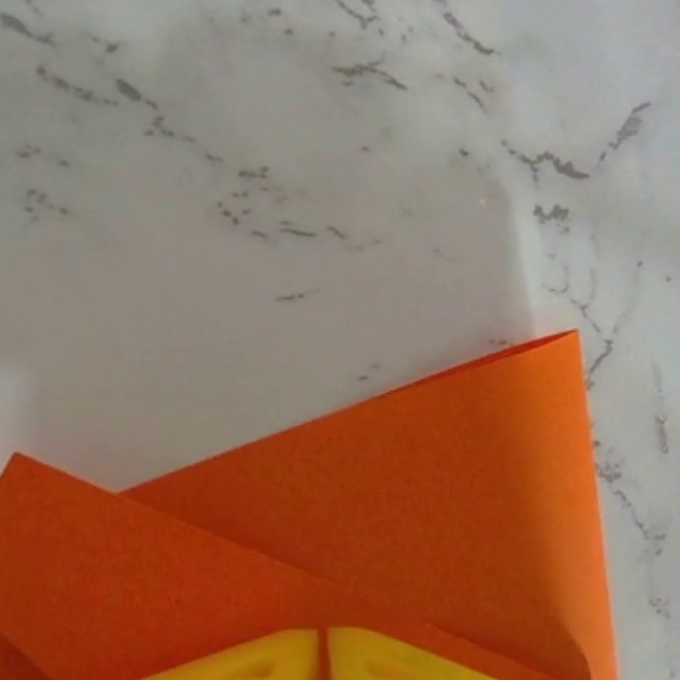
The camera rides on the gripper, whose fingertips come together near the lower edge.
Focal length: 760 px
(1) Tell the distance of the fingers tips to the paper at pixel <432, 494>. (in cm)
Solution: Approximately 2.6 centimeters.
